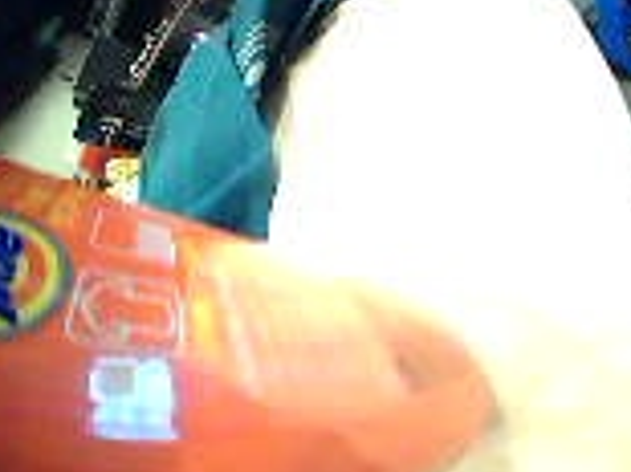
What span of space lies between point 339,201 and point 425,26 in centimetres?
11.7

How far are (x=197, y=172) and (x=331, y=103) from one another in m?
0.119

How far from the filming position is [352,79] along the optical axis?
0.624 ft

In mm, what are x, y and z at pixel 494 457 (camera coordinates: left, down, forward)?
(-55, 69, 71)

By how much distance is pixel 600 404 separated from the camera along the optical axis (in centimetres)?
5.4

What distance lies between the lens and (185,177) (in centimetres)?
24.7

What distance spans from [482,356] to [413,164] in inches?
3.40

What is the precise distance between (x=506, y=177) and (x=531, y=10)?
8.8 cm

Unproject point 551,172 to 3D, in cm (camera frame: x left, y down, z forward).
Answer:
(-7.9, -2.3, 8.5)

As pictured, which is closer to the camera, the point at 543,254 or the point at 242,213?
the point at 543,254

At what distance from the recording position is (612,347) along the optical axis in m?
0.057

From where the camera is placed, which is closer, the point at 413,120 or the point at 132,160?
the point at 413,120

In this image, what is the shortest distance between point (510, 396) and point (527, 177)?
0.244 feet

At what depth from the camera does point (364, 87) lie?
0.178m

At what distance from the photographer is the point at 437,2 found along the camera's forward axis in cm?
15.1

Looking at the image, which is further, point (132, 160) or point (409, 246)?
point (132, 160)

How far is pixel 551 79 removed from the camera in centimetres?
9.0

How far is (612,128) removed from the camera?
0.070 meters

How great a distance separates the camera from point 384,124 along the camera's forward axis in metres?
0.155

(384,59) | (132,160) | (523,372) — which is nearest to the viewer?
(523,372)

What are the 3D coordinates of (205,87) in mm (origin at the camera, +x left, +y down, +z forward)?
(95, -127, 243)

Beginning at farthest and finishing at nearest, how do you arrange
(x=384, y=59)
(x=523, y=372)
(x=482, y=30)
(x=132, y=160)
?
(x=132, y=160)
(x=384, y=59)
(x=482, y=30)
(x=523, y=372)

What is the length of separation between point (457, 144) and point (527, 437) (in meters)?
0.112
